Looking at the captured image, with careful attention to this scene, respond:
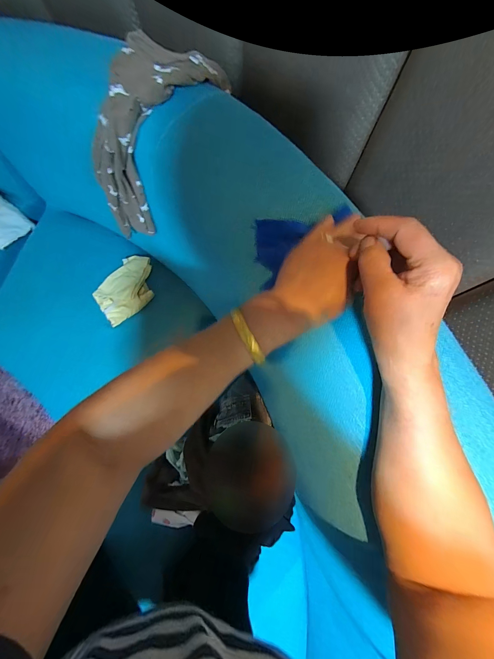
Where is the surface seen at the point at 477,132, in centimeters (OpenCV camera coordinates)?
(23.7, -20.2, 27.0)

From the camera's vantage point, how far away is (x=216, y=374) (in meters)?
0.251

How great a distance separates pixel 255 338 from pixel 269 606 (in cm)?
76.3

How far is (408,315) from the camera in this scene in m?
0.196

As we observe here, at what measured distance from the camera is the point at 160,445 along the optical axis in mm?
243

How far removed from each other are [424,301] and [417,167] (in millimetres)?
258

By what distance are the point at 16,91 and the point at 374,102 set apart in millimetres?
930

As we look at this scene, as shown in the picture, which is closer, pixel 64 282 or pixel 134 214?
pixel 134 214

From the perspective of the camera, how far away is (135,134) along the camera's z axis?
42.8cm

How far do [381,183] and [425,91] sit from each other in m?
0.124

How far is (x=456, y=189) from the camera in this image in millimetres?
319

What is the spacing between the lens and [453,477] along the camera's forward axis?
231mm

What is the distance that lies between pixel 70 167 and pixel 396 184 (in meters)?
1.043

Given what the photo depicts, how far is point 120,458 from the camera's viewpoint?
0.220m

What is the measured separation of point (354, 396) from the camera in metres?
0.294

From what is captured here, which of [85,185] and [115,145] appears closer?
[115,145]

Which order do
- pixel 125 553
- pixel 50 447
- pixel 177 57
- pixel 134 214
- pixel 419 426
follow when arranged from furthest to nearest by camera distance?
pixel 125 553
pixel 134 214
pixel 177 57
pixel 419 426
pixel 50 447

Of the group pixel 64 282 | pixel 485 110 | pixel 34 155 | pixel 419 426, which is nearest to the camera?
pixel 419 426

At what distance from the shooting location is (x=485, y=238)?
0.327 m

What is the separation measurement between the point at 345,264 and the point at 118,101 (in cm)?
42.6

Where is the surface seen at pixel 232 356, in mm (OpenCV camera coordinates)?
(-14, 26, 251)

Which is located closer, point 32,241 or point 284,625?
point 284,625

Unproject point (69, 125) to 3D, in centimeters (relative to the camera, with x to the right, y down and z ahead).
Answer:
(-56.2, -64.5, 83.1)
